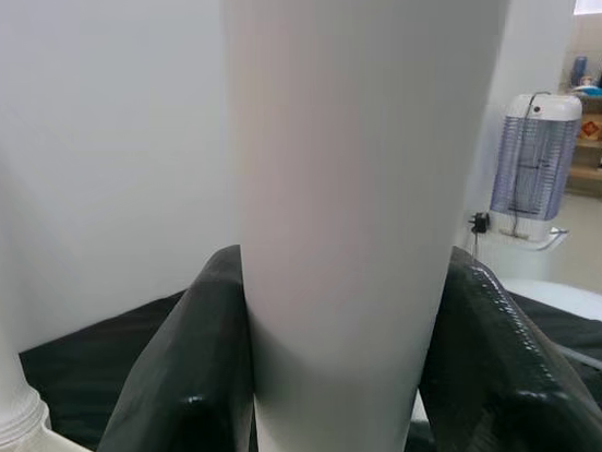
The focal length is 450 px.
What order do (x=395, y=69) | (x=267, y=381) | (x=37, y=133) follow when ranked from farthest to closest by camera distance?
(x=37, y=133), (x=267, y=381), (x=395, y=69)

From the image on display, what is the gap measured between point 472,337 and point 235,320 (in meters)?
0.034

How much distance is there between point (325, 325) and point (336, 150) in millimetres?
25

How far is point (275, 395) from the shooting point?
0.075 m

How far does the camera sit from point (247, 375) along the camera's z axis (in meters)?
0.069

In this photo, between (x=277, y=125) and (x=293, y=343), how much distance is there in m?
0.032

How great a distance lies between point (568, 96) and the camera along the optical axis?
1.132m

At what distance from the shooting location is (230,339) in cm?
6.2

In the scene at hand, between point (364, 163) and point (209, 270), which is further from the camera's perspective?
point (209, 270)

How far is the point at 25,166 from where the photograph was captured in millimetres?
470

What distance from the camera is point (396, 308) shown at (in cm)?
6.2

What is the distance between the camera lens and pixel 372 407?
72mm

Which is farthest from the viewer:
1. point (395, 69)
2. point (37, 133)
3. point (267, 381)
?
point (37, 133)

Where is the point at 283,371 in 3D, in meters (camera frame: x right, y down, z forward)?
(-0.003, 0.023, 0.070)

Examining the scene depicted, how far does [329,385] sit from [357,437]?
14mm

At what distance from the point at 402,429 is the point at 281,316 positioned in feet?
0.122

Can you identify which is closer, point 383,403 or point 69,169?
point 383,403

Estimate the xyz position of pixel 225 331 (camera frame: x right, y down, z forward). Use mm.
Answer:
(-11, 15, 63)

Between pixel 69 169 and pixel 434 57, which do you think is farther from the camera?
pixel 69 169

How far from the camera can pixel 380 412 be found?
73mm

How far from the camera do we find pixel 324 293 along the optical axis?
0.060m

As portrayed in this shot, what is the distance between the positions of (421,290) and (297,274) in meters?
0.018

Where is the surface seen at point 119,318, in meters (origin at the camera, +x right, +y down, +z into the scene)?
(-0.252, 0.128, 0.608)
